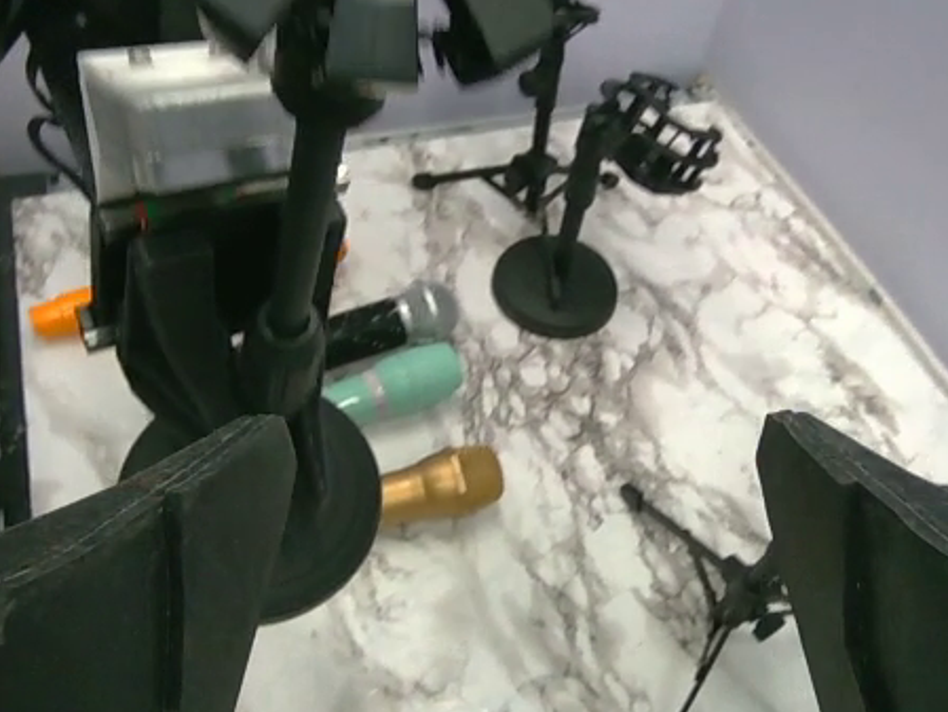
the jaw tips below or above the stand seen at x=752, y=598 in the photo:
Above
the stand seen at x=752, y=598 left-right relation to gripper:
Right
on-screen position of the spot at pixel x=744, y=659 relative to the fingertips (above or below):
Below
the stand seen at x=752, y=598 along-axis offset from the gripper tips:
11.3 centimetres
